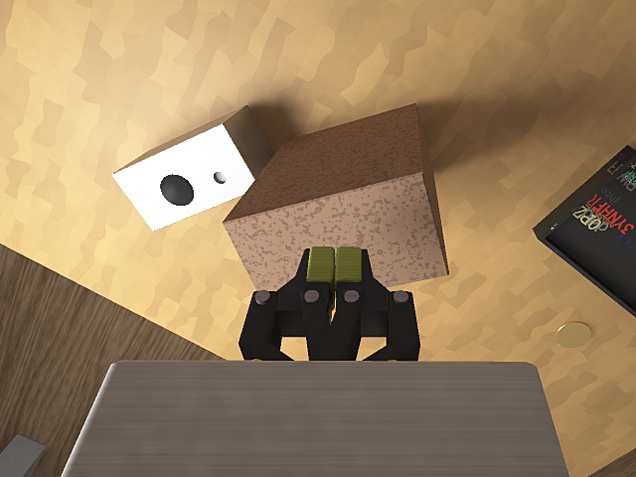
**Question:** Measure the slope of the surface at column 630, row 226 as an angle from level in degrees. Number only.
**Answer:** 0

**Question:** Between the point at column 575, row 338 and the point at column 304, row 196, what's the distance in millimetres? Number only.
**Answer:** 266

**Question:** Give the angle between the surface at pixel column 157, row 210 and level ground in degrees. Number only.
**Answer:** 0

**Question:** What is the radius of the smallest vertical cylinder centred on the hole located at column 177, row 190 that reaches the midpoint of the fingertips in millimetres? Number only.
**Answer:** 110

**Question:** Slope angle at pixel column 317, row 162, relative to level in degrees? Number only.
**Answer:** 90

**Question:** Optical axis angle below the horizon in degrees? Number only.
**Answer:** 59

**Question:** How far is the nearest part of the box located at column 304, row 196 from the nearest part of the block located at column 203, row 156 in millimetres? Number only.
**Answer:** 10

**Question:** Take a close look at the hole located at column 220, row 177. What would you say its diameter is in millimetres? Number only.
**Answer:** 8

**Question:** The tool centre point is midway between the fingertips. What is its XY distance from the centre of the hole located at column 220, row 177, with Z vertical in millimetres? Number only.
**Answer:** 82

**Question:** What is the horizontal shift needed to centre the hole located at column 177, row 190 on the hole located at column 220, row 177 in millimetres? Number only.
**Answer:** 29

